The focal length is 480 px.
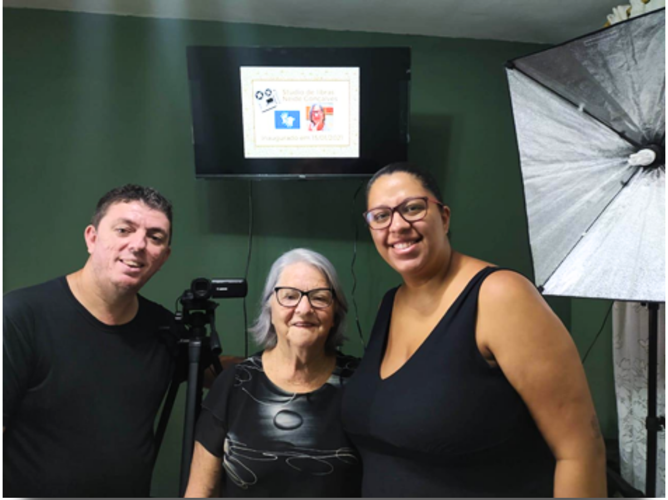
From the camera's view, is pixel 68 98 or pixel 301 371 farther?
pixel 68 98

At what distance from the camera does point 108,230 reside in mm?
1296

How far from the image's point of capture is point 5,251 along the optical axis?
1982 mm

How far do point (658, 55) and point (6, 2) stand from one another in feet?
7.66

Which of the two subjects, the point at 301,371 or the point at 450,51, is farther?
the point at 450,51

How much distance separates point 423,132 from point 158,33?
49.1 inches

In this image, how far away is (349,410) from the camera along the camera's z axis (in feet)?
3.86

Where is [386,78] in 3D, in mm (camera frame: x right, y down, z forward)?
(203, -669, 1870)

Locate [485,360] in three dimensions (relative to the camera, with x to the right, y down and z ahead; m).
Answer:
(0.33, 0.24, 1.03)

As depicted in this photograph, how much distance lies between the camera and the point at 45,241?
2.01 m

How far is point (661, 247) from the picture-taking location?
3.96ft

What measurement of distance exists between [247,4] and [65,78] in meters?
0.83

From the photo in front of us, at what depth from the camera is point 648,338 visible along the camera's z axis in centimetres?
153

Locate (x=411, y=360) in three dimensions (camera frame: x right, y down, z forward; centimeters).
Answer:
(18, 25, 109)

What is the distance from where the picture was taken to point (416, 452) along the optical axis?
106cm

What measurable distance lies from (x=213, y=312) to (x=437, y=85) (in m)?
1.50

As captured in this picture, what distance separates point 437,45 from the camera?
7.23 ft

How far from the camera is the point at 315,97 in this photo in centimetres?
188

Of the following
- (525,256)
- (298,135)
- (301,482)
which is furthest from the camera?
(525,256)

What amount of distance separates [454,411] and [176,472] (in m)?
1.46

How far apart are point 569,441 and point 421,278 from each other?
1.53 feet

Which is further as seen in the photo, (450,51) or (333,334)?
(450,51)

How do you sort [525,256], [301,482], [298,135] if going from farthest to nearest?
[525,256]
[298,135]
[301,482]
